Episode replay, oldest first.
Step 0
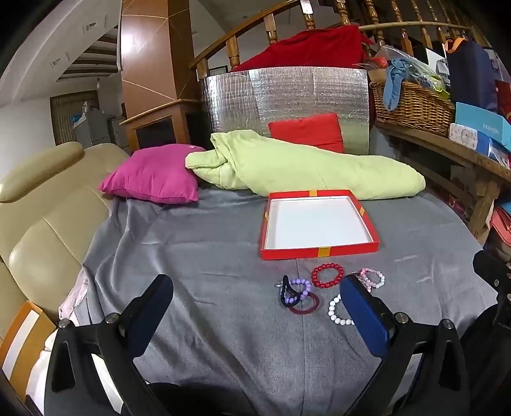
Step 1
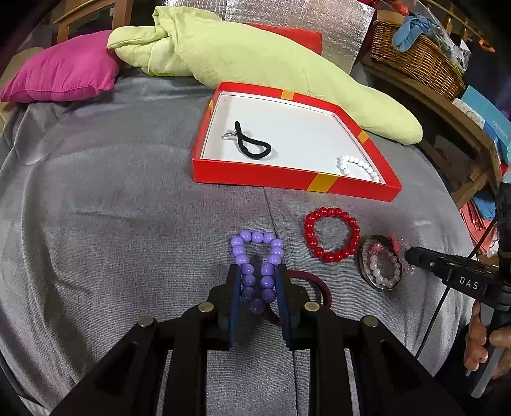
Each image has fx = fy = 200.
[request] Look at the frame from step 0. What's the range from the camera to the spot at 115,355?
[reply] ~4 cm
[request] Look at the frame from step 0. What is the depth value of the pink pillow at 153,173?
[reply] ~63 cm
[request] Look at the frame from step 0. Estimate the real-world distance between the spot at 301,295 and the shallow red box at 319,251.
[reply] ~12 cm
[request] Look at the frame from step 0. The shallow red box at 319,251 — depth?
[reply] ~39 cm
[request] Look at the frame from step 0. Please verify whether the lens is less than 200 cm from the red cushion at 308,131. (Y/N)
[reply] Y
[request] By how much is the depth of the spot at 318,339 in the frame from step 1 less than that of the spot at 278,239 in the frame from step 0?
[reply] 41 cm
